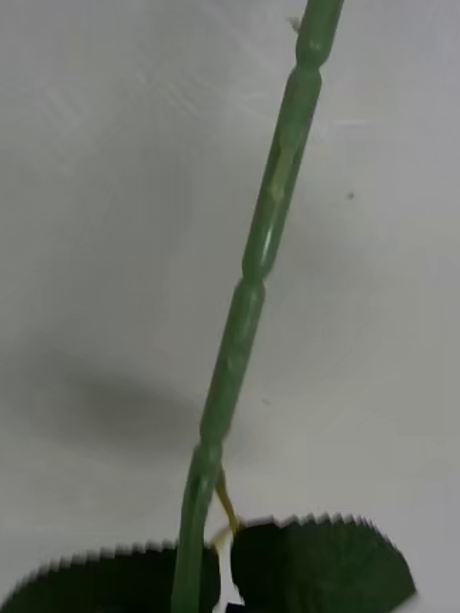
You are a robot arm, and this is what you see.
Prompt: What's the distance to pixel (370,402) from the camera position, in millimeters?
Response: 201 mm.

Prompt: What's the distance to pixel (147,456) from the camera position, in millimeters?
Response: 195 mm.

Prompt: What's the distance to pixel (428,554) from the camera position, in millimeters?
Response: 271 mm.

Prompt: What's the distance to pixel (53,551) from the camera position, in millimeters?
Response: 216 mm.

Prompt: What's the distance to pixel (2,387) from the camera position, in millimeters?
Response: 166 mm.

